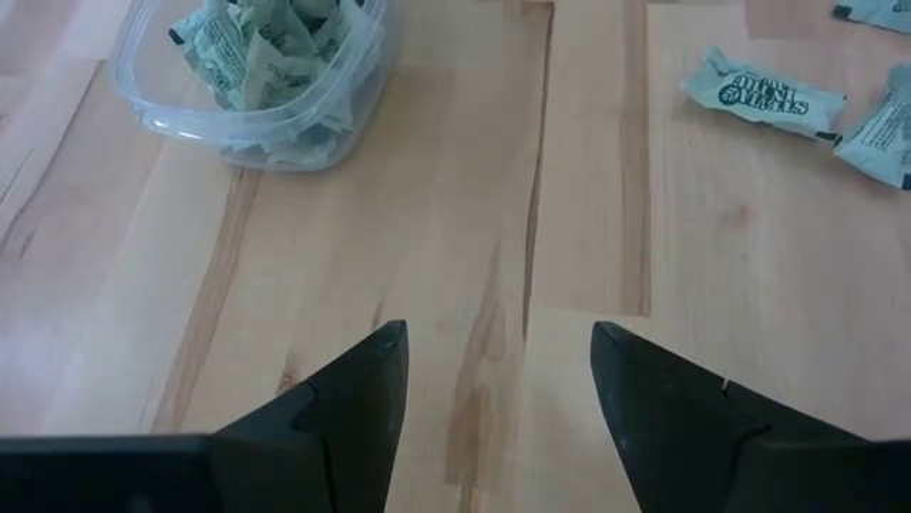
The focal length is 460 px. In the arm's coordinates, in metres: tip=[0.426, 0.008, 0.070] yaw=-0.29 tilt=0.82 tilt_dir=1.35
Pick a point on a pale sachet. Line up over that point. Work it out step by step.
Pale sachet: at (732, 86)
Where the gripper would land: (501, 389)
Error right in the picture: about 0.101 m
Error up in the picture: about 0.118 m
Picture right, in the arm's axes = (cos(yaw), sin(yaw)) = (cos(-0.29), sin(-0.29)) = (0.958, -0.286)
Picture up, in the arm's axes = (-sin(yaw), cos(yaw)) = (0.286, 0.958)
Move = error right * picture right + error up * picture up = 0.101 * (0.958, -0.286) + 0.118 * (0.286, 0.958) = (0.131, 0.084) m
Target = tip + move = (0.426, 0.008) + (0.131, 0.084) = (0.557, 0.092) m
Length of the move = sqrt(0.131^2 + 0.084^2) = 0.156 m
Lined up before moving (within 0.02 m)? 0.156 >= 0.02, so no
